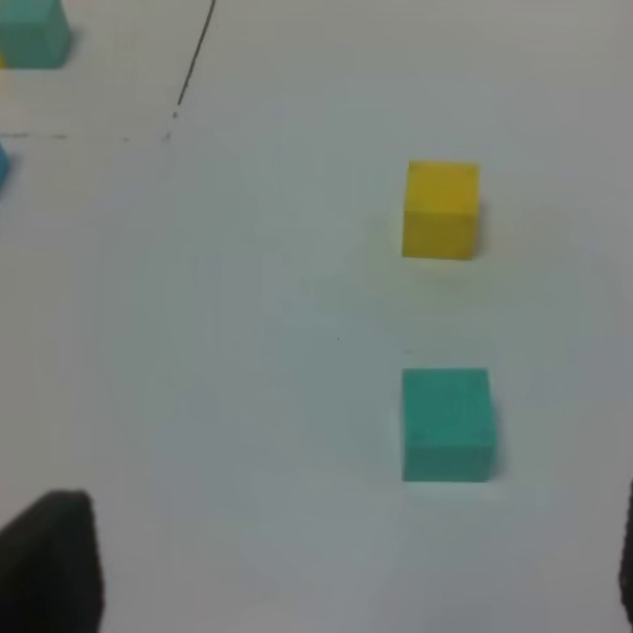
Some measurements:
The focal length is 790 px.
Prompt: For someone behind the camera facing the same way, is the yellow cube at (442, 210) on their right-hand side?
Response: yes

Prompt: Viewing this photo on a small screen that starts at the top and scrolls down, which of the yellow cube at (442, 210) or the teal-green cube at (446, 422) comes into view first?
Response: the yellow cube

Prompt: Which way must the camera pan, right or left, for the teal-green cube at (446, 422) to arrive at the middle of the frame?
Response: right

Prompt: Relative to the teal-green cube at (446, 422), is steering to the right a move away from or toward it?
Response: toward

